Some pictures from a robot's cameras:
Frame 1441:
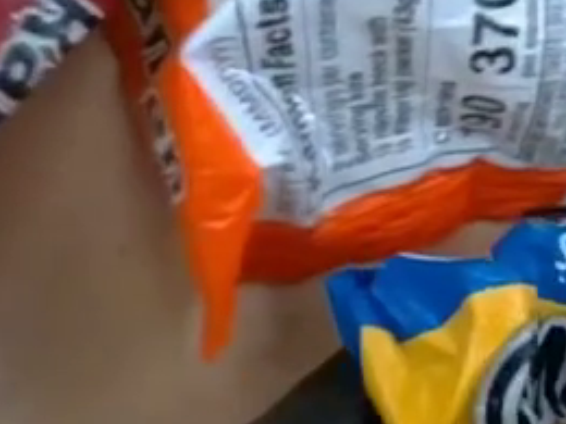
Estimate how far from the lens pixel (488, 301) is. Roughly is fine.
about 0.08 m
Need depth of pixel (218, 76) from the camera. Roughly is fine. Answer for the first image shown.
about 0.08 m
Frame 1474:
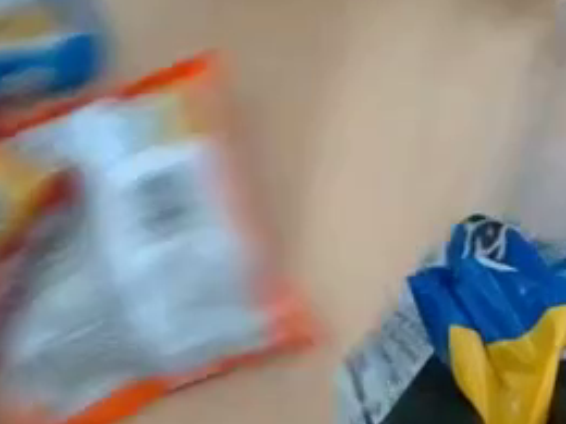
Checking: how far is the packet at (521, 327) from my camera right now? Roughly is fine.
about 0.08 m
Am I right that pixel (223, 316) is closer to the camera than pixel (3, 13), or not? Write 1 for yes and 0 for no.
1
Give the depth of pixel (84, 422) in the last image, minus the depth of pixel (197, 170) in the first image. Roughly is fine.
0.19 m
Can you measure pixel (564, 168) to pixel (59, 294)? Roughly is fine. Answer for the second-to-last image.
about 0.07 m
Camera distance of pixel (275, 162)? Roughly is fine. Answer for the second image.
about 0.33 m
